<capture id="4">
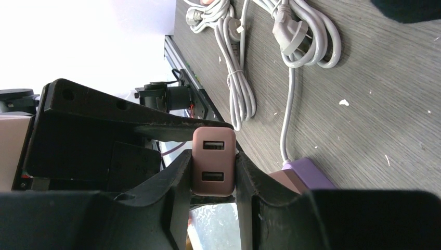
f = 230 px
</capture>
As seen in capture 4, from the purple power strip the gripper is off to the left.
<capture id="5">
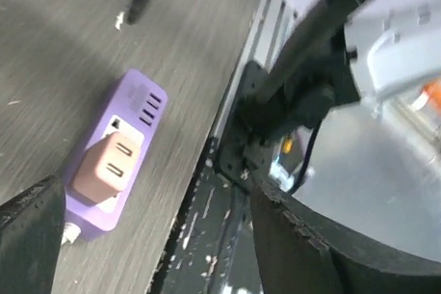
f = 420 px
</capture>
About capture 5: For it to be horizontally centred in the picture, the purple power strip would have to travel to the right.
